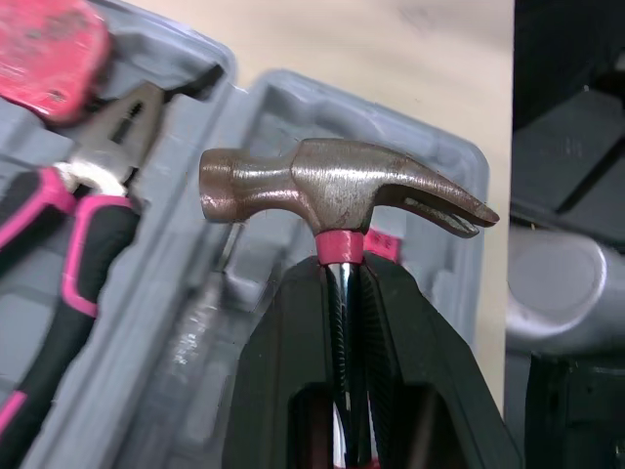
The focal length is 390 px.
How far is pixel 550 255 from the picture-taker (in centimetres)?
28.3

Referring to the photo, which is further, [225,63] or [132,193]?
[225,63]

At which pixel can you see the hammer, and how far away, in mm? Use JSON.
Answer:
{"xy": [333, 186], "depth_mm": 93}

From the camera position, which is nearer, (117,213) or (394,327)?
(394,327)

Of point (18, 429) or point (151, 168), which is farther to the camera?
point (151, 168)

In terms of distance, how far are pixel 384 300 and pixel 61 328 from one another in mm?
116

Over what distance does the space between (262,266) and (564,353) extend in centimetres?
23.9

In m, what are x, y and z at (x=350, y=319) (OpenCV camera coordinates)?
(0.009, 0.019, 0.084)

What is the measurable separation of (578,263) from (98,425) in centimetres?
30.0

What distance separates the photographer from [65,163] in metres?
0.151

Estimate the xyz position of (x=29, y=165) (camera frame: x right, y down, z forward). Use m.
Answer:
(-0.112, -0.028, 0.153)

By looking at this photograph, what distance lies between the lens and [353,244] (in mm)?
91

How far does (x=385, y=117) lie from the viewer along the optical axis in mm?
183

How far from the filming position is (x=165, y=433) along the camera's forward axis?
0.420 feet

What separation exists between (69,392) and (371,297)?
10.8 cm

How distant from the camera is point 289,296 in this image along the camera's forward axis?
77 millimetres

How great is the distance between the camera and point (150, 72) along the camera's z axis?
0.182m

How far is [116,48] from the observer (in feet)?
0.583
